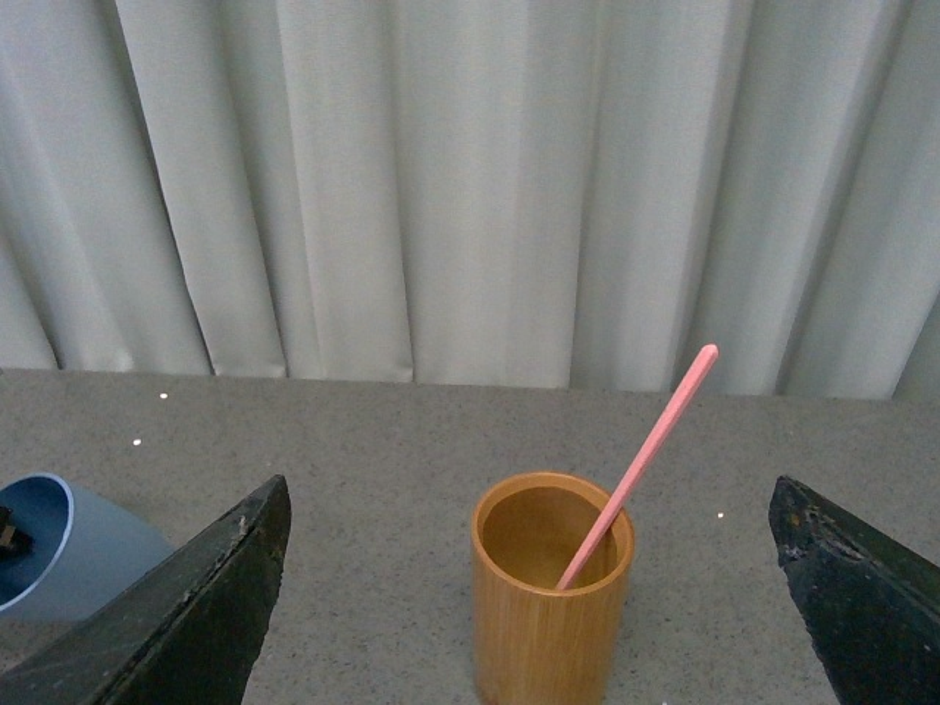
How far off is the blue cup seen at (93, 550) from the hand's fingertips? Give it in millimeters. Just the number.
339
